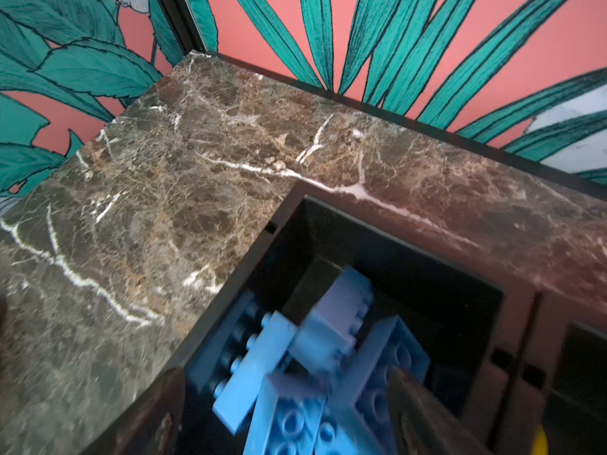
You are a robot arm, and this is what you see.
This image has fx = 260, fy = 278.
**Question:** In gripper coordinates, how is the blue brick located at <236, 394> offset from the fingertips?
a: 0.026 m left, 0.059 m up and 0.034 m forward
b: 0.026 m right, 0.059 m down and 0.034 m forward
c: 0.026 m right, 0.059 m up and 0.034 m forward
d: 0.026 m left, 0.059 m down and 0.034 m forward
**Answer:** d

